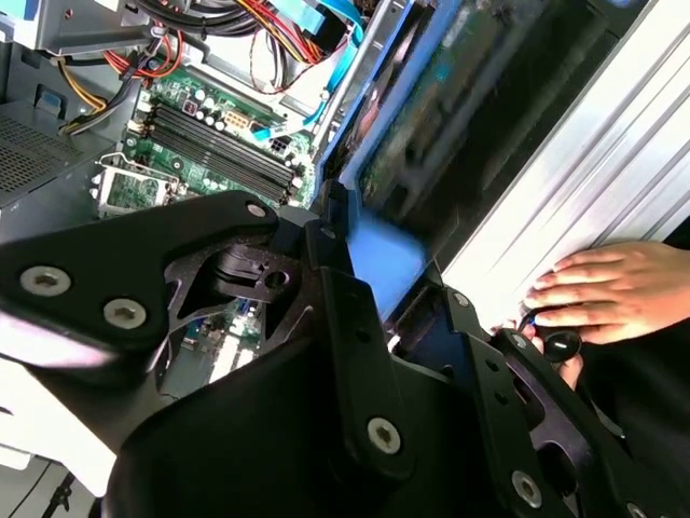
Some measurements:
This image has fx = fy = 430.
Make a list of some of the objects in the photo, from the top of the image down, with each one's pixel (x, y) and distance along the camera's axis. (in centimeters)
- red and yellow wire: [300, 49], 29.9 cm
- green motherboard: [232, 118], 35.9 cm

